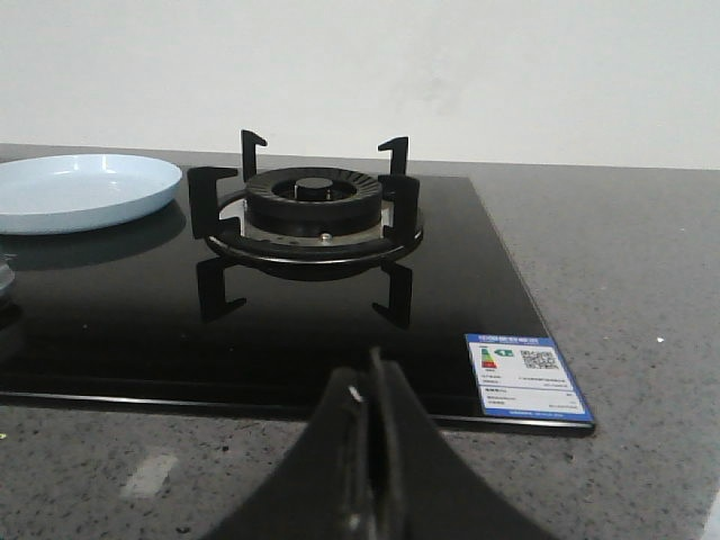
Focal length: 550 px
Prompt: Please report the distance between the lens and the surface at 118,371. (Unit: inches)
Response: 10.3 in

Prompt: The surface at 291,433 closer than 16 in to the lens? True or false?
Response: True

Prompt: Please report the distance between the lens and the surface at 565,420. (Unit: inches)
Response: 9.3 in

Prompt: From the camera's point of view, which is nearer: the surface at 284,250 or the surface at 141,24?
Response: The surface at 284,250

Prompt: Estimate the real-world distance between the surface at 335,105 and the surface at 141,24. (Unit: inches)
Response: 9.7 in

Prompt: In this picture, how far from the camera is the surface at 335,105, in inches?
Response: 27.2 in

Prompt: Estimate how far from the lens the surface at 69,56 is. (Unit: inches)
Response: 26.9 in

